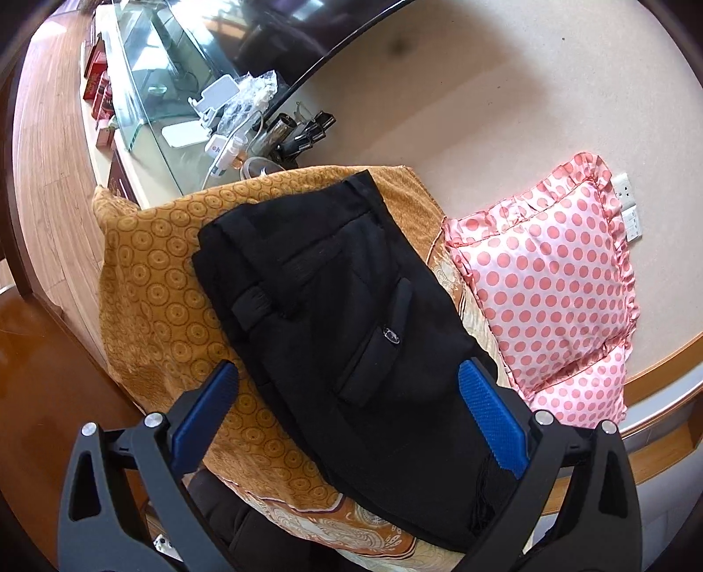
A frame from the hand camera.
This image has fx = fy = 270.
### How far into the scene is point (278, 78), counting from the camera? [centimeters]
Maybe 45.7 centimeters.

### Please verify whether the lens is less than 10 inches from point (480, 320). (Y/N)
N

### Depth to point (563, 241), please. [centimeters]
It's about 43.8 centimeters away.

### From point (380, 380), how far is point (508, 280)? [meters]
Just about 0.461 meters.

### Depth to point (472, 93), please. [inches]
Depth: 18.4 inches.

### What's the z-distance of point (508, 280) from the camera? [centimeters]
Point (508, 280) sits about 48.6 centimeters away.

